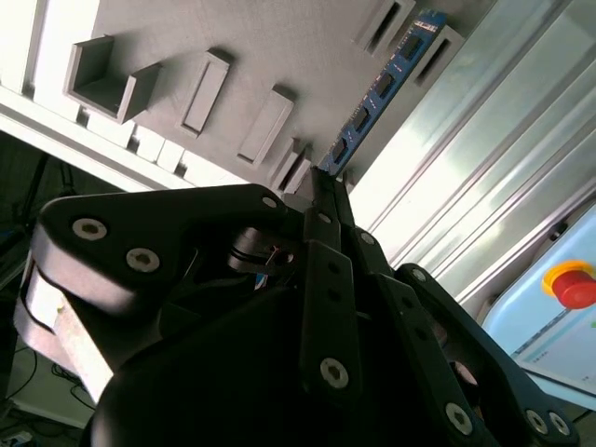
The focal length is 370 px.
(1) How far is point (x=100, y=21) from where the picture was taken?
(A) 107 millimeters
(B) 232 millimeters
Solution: B
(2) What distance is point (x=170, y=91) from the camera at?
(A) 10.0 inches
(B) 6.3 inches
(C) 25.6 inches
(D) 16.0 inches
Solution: A
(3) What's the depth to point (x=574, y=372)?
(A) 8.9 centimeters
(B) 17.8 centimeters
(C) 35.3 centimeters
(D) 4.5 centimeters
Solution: C
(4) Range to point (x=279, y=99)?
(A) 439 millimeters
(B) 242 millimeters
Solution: B
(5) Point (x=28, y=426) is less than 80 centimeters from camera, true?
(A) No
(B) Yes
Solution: A
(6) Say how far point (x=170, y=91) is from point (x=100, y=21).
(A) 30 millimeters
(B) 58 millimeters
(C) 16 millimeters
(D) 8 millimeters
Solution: B
